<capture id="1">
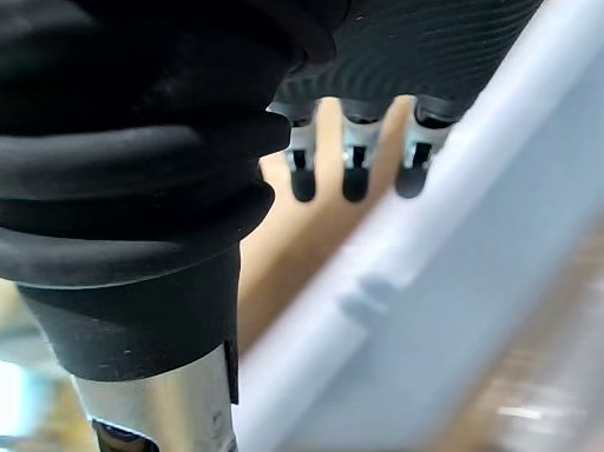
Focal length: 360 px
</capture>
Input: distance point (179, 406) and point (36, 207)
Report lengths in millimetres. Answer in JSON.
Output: {"value_mm": 47}
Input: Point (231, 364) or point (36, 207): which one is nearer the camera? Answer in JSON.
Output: {"value": "point (36, 207)"}
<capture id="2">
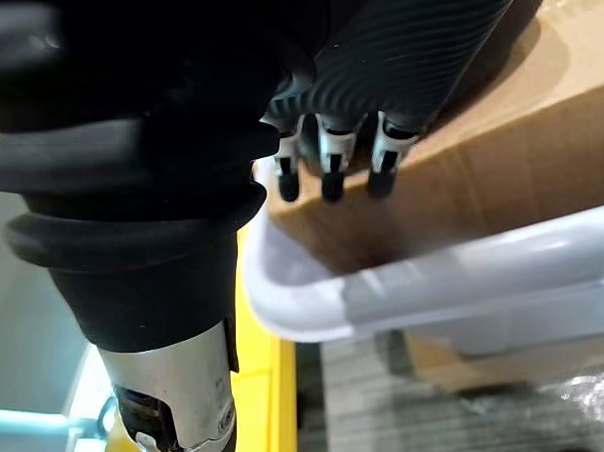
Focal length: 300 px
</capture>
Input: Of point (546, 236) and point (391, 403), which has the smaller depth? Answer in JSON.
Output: {"value": "point (546, 236)"}
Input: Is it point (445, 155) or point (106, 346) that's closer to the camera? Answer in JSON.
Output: {"value": "point (106, 346)"}
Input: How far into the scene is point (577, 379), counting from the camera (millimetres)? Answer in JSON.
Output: {"value_mm": 438}
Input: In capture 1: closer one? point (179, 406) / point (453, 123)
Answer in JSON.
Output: {"value": "point (179, 406)"}
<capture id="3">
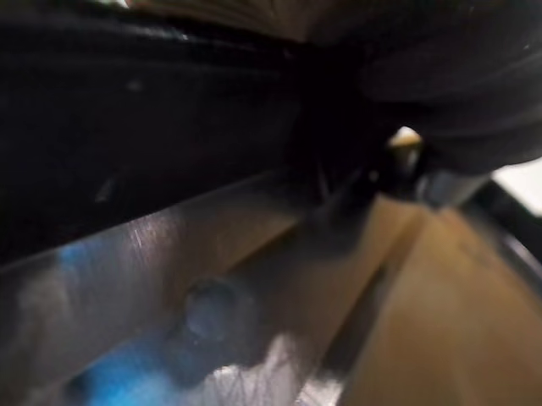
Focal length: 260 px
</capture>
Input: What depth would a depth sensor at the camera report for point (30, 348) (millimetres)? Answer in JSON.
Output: {"value_mm": 75}
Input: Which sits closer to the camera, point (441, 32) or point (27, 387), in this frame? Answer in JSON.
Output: {"value": "point (441, 32)"}
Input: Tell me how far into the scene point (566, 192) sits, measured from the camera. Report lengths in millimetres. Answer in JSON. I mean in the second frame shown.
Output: {"value_mm": 167}
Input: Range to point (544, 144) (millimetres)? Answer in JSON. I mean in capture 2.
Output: {"value_mm": 147}
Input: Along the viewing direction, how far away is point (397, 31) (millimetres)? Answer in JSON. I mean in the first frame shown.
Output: {"value_mm": 70}
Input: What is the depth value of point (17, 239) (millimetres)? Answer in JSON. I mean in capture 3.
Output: {"value_mm": 53}
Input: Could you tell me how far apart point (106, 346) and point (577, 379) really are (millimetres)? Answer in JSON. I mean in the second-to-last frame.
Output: {"value_mm": 620}
